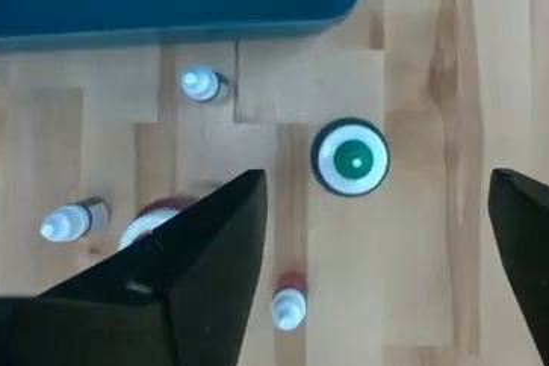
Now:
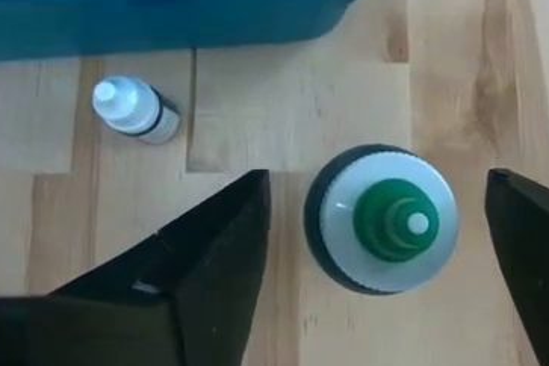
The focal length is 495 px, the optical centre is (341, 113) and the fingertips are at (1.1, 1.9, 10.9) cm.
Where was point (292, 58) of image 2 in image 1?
[304, 46]
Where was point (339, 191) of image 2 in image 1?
[329, 143]
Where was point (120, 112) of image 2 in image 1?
[197, 90]
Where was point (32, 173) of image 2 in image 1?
[134, 122]
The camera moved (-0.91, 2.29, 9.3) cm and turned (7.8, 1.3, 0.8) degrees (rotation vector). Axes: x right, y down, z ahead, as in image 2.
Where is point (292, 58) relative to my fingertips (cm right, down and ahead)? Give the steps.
Same point in image 1: (304, 46)
Lens distortion: small
Corrected for the turn = (304, 46) rotated by (-7.8, -1.3, -0.8) degrees = (293, 114)
Parallax in y = 114 - 58 = 56 px
Pixels from centre = 114 - 113 = 1 px
Depth = (focal length * move down - pixels from centre * move ahead) / parallax = (495 * 2.29 - 1 * 9.3) / 56 = (1133.55 - 9.3) / 56 = 1124.25 / 56 = 20.1 cm
Right of the camera = (x - centre x) * depth / focal length = (292 - 341) * 20.1 / 495 = -2.0 cm
Down from the camera = (y - centre y) * depth / focal length = (58 - 113) * 20.1 / 495 = -2.2 cm
From the fingertips = (right, down, depth) - fingertips = (-2.0, -2.2, 20.1) - (1.1, 1.9, 10.9) = (-3.1, -4.1, 9.2) cm
Would the fingertips close on that exact spot? no
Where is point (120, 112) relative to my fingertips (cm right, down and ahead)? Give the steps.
Same point in image 1: (197, 90)
Lens distortion: small
Corrected for the turn = (197, 90) rotated by (-7.8, -1.3, -0.8) degrees = (184, 160)
Parallax in x = 184 - 120 = 64 px
Pixels from centre = 184 - 341 = -157 px
Depth = (focal length * move right - pixels from centre * move ahead) / parallax = (495 * (-0.91) - (-157) * 9.3) / 64 = (-450.45 - (-1460.1)) / 64 = 1009.65 / 64 = 15.8 cm
Right of the camera = (x - centre x) * depth / focal length = (120 - 341) * 15.8 / 495 = -7.1 cm
Down from the camera = (y - centre y) * depth / focal length = (112 - 113) * 15.8 / 495 = 0.0 cm
From the fingertips = (right, down, depth) - fingertips = (-7.1, 0.0, 15.8) - (1.1, 1.9, 10.9) = (-8.2, -1.9, 4.9) cm
Would the fingertips close on that exact spot? no
